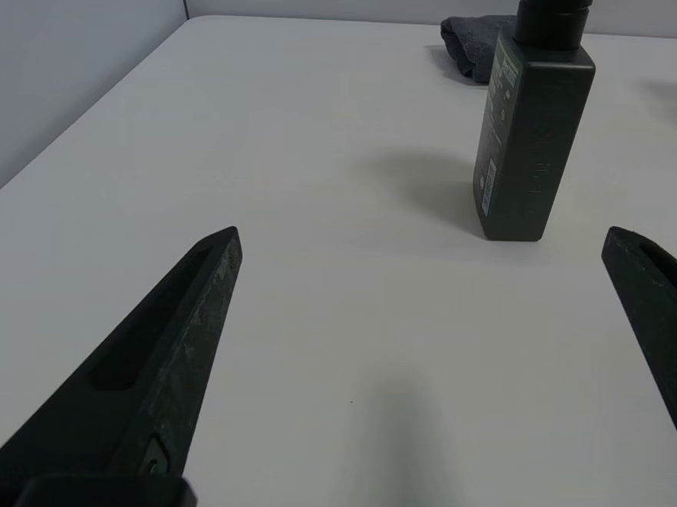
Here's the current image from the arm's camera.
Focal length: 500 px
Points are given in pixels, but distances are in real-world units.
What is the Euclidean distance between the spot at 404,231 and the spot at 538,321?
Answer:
9.2 cm
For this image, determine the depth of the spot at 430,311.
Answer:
23.7 cm
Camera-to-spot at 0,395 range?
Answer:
20.9 cm
